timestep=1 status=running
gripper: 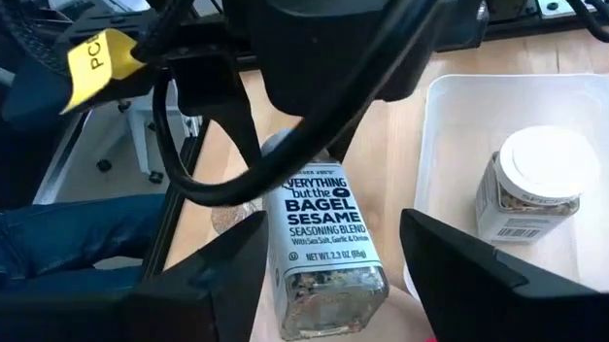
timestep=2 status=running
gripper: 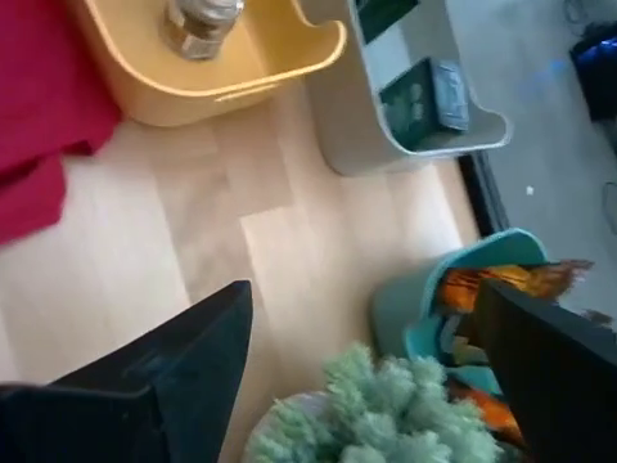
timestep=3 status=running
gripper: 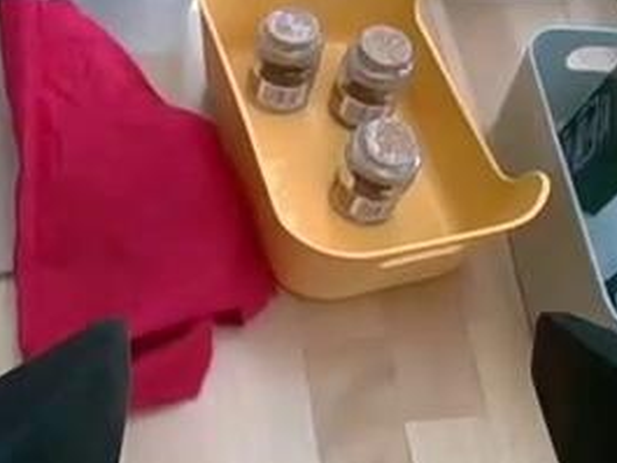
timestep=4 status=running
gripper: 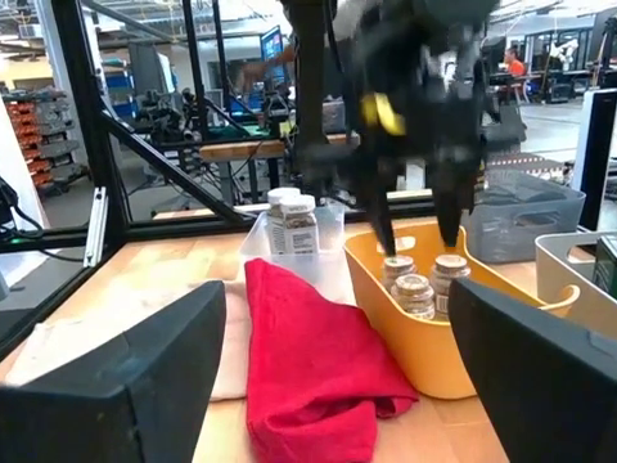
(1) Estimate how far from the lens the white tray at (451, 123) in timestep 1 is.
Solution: 315mm
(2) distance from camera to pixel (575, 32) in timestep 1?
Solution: 317mm
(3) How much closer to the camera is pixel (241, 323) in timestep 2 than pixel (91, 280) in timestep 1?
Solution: 456mm
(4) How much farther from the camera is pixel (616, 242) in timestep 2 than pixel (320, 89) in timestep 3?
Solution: 1846mm
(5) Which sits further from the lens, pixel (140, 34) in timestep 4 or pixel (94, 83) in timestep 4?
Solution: pixel (140, 34) in timestep 4
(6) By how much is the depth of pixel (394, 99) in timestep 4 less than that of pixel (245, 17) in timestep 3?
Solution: 128mm
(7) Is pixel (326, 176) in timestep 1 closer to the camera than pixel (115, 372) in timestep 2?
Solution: nope
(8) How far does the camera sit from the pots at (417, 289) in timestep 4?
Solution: 382mm
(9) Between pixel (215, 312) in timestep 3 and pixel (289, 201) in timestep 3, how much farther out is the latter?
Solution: 60mm
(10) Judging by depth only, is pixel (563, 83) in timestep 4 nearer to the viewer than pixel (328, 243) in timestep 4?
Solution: nope
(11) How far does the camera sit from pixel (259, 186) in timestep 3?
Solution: 369mm
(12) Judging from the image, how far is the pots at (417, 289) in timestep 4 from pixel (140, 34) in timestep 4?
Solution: 3398mm
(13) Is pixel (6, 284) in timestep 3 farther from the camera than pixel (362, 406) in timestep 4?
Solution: yep
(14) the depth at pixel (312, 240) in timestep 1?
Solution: 134mm
